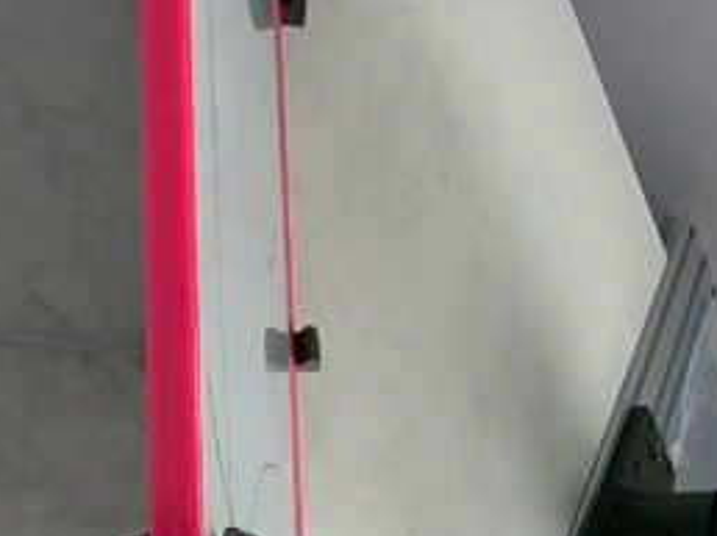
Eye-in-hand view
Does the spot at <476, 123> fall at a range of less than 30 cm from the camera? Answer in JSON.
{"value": false}
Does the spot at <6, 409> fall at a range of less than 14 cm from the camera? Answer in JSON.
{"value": false}
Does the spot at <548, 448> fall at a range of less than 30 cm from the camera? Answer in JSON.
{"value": false}
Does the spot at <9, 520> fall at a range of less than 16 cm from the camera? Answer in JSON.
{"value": false}
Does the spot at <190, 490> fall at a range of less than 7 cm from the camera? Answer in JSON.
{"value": false}
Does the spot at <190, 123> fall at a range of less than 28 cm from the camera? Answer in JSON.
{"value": true}
